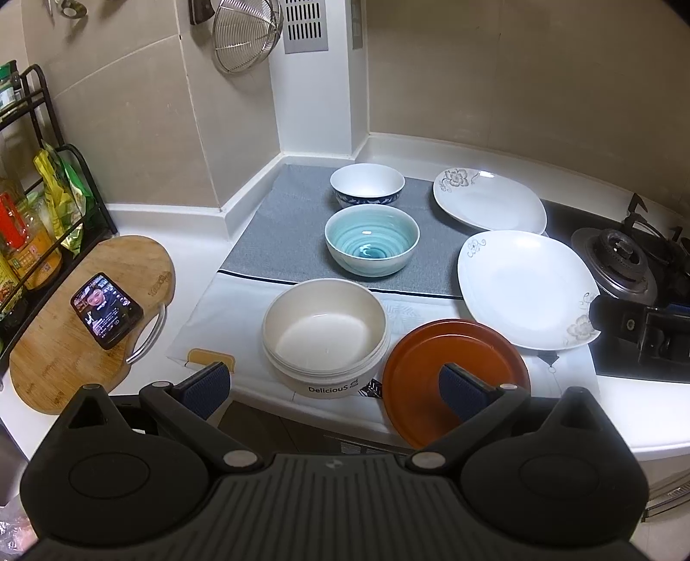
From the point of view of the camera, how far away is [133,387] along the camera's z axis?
0.317 metres

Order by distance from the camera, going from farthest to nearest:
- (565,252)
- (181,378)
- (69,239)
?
1. (69,239)
2. (565,252)
3. (181,378)

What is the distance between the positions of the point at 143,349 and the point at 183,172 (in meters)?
0.265

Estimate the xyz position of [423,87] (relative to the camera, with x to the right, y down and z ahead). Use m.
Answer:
(0.181, -0.418, 0.562)

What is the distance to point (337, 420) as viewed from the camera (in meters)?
0.286

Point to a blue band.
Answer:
[367, 200]

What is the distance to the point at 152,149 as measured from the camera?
1.345ft

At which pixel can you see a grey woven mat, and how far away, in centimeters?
[276,233], 49.5 centimeters

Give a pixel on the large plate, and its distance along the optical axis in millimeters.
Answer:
(523, 286), 381 millimeters

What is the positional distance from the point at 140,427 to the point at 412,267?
39.1 cm

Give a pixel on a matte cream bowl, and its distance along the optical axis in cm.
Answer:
[324, 337], 34.4 cm

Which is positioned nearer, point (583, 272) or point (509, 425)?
point (509, 425)

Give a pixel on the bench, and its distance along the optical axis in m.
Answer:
[129, 215], 0.521 m

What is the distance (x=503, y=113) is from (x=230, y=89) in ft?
1.748

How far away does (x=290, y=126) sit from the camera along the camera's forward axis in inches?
22.18

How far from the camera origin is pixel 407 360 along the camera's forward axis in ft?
1.032

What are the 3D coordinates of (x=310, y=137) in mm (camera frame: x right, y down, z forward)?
(-49, -289, 571)

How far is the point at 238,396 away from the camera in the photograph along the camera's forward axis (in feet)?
1.024

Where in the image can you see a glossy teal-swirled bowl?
(371, 243)

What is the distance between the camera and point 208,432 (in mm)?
69

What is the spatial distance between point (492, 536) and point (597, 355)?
1.313 feet

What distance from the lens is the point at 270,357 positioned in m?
0.287

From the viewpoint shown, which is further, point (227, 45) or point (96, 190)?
point (96, 190)
